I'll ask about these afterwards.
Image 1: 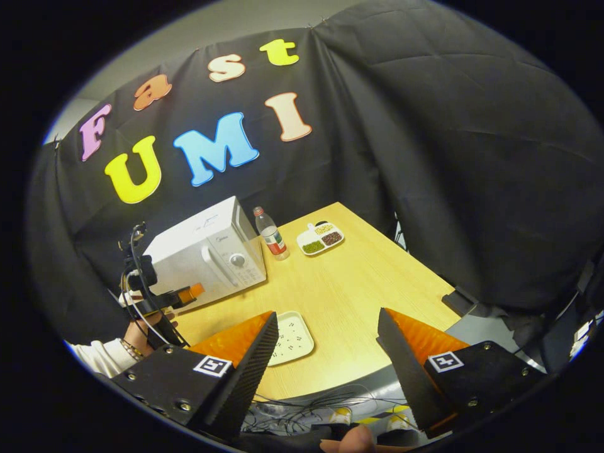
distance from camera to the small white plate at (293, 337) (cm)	39.8
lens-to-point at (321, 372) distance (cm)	29.6
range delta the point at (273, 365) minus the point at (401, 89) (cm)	-17.0
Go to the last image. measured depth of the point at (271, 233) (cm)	65.0
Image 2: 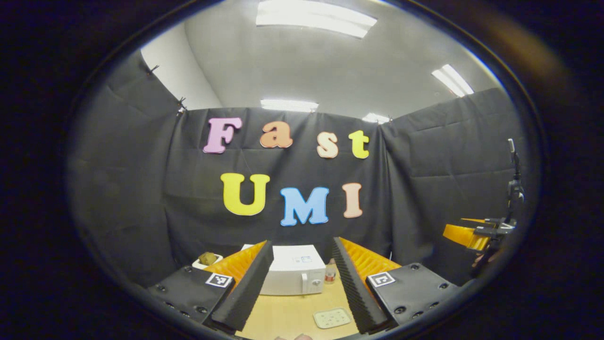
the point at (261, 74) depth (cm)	218.3
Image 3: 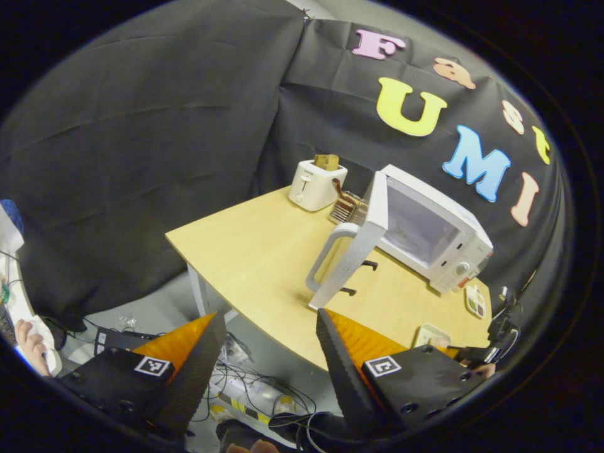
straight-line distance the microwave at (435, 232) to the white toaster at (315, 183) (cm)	47.0
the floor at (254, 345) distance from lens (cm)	90.1
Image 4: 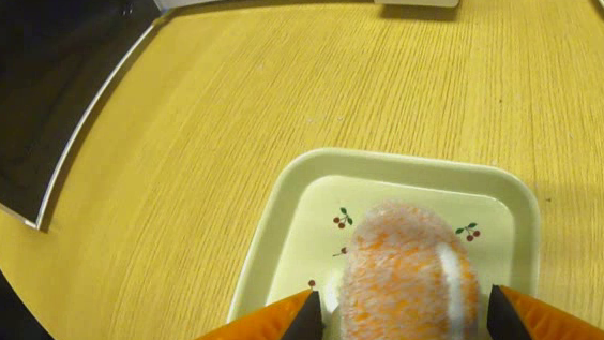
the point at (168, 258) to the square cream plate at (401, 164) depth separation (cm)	3.2
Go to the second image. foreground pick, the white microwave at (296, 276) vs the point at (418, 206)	white microwave at (296, 276)
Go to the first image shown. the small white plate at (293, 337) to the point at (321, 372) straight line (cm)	12.2
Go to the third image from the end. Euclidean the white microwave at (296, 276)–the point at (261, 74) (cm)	317.0
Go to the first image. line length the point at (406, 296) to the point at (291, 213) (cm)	71.0
